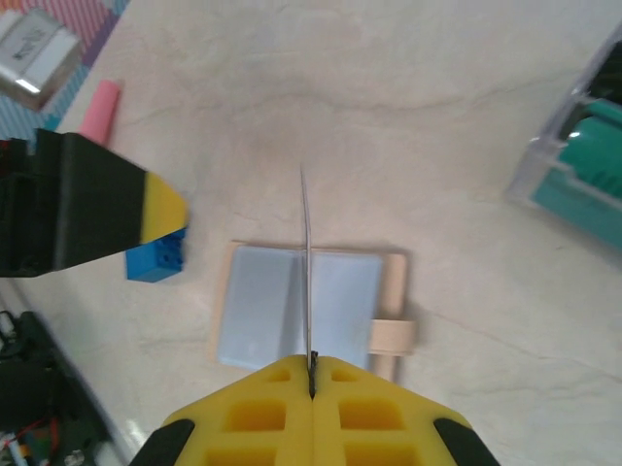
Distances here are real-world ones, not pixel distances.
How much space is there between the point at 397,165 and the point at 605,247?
137 millimetres

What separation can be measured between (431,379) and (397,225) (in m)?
0.10

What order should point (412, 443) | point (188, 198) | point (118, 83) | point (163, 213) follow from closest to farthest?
point (412, 443) < point (163, 213) < point (188, 198) < point (118, 83)

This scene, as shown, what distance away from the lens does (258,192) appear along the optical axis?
0.34m

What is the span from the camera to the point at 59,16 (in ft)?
1.66

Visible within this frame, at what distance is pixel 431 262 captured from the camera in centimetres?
25.9

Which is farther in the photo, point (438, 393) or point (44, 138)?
point (438, 393)

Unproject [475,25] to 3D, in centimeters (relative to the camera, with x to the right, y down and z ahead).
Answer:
(12.5, -15.5, 28.0)

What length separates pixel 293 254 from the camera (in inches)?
11.66

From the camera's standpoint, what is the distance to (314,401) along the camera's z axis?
0.07 metres

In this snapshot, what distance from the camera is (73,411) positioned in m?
0.37

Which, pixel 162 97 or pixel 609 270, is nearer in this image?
pixel 609 270

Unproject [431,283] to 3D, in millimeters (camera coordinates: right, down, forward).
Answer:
(84, 33, 256)

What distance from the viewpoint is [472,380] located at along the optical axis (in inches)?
9.16

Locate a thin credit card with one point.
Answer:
(306, 244)

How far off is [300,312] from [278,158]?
0.14 meters

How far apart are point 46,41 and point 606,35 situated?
32.6cm

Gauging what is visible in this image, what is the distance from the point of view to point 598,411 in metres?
0.20
